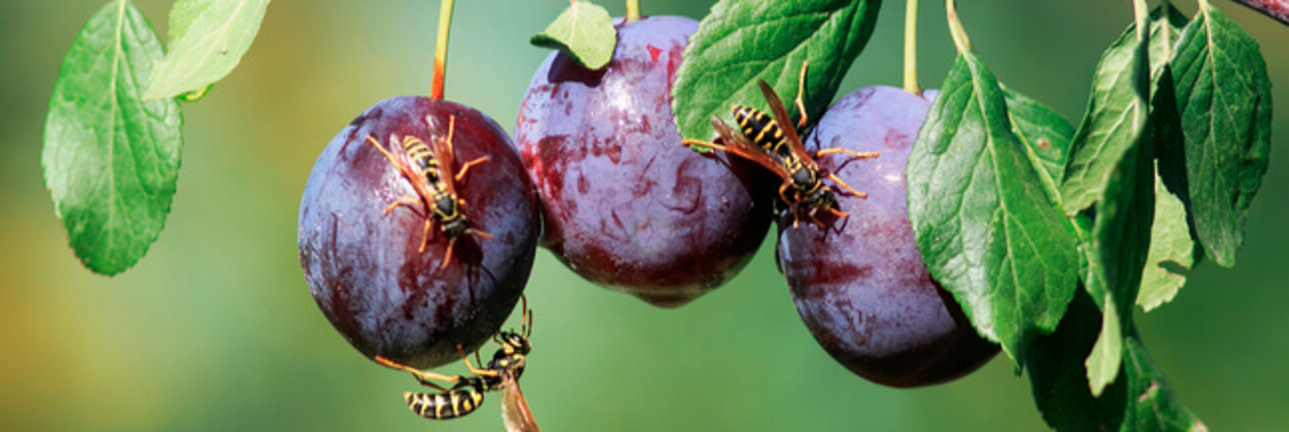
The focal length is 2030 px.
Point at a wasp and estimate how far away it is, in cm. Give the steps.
Location: (782, 153)
Edges: (730, 109), (846, 215)
Span in the image = √((846 - 730)² + (215 - 109)²) = 157 px
Physical span ≈ 1.9 cm
Distance = focal length × physical span / span in the image = 2030 × 1.9 / 157 = 24.6 cm
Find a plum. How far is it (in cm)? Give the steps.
Location: (874, 255)
Edges: (850, 95), (898, 387)
Span in the image = √((898 - 850)² + (387 - 95)²) = 296 px
Physical span ≈ 3.7 cm
Distance = focal length × physical span / span in the image = 2030 × 3.7 / 296 = 25.4 cm
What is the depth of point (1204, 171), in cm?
25.2
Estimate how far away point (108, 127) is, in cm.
27.1
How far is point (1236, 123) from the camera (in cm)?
25.5
